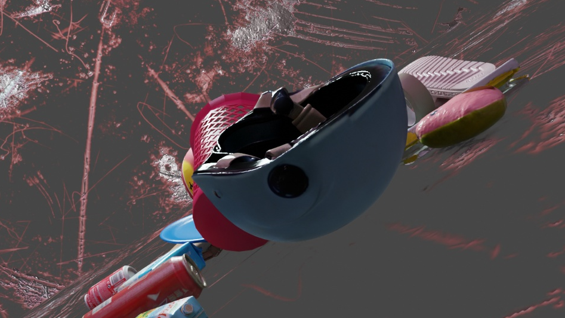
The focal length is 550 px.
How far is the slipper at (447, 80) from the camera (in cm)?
93.9
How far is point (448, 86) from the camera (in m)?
0.717
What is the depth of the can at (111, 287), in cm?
109.0
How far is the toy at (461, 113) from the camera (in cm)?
64.8
